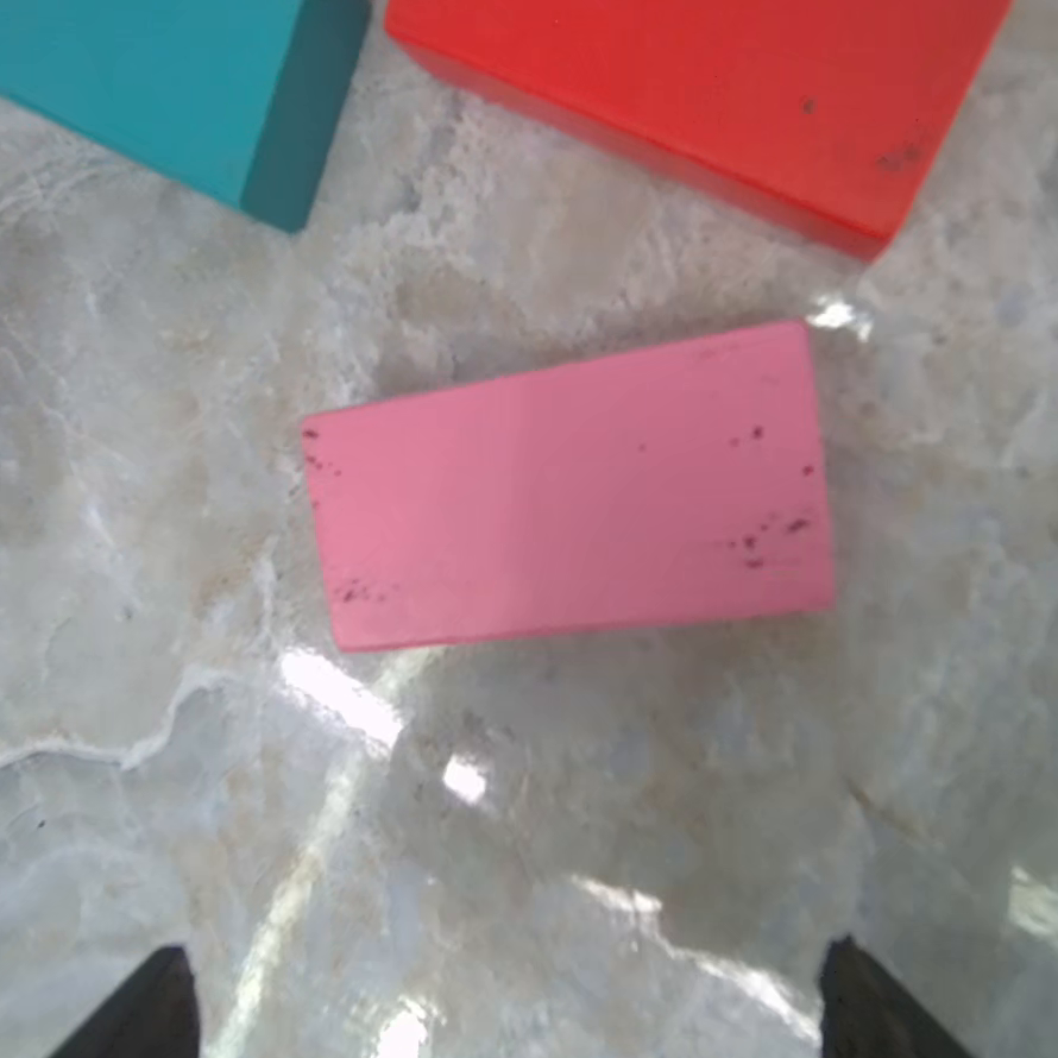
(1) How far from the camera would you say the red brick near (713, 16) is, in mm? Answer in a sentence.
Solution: The red brick near (713, 16) sits 81 millimetres from the camera.
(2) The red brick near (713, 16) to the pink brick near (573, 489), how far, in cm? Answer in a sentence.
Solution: Measured in 3D, the distance from the red brick near (713, 16) to the pink brick near (573, 489) is 4.8 centimetres.
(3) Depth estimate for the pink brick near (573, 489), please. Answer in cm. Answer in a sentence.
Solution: In camera coordinates, the pink brick near (573, 489) has a depth of 9.2 centimetres.
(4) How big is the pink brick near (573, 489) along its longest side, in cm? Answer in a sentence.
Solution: The longest side of the pink brick near (573, 489) is approximately 6.1 centimetres.
